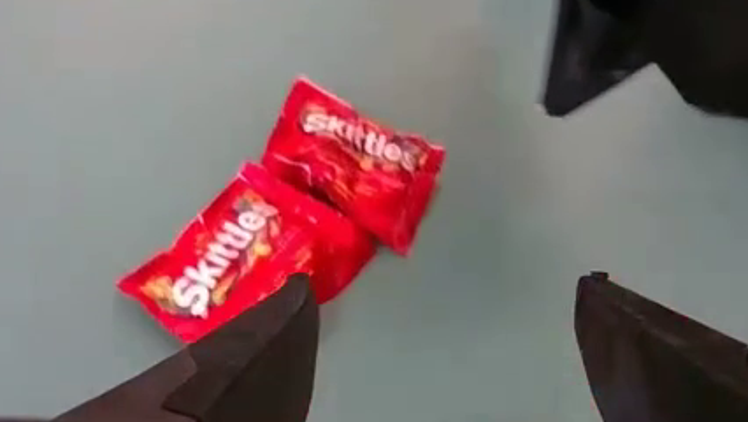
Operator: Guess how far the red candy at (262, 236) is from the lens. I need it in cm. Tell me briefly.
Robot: 22.8 cm, roughly.
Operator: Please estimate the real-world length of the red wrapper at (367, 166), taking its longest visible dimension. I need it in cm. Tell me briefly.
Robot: Probably 7.8 cm.
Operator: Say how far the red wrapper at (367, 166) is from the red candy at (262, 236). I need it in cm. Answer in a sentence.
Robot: It comes to 6.3 cm.
